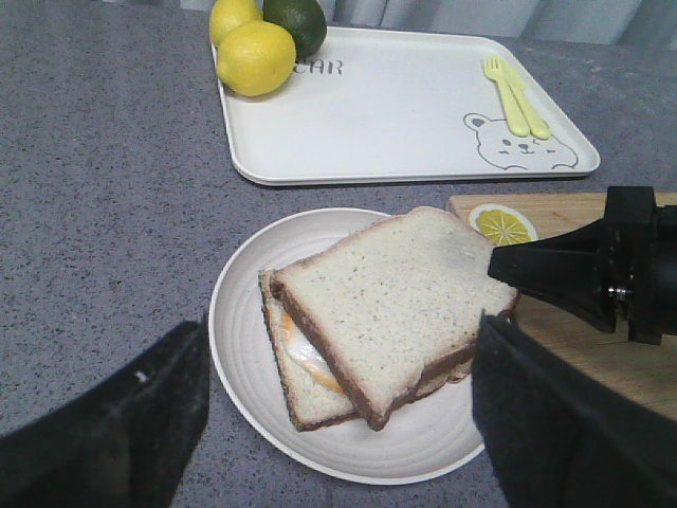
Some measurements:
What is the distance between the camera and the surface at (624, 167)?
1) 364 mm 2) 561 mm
2
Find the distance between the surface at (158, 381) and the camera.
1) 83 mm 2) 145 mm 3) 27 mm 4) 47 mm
1
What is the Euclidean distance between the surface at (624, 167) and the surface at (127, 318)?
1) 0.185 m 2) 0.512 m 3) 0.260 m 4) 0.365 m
2
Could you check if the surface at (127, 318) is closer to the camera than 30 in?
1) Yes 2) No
1
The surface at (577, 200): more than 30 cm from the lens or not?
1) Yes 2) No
1
